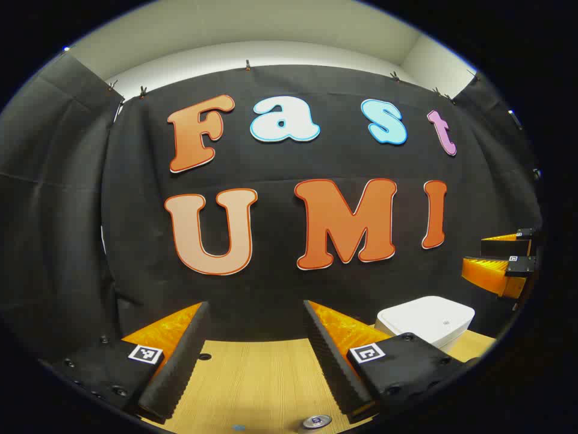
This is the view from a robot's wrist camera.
Give the depth of pixel (x=179, y=98) relative to the camera. (in centimeters) No need to be exact.
57

What's the as-the-crow-flies distance from pixel (x=105, y=285) to pixel (x=336, y=185) (centimeters)? No need to be exact.
84

What's the distance to pixel (x=370, y=181) from the camera position (centimeters)? No need to be exact.
60

Where along the depth axis is pixel (x=127, y=292), counting from the camera (centimeters)? No need to be exact.
43

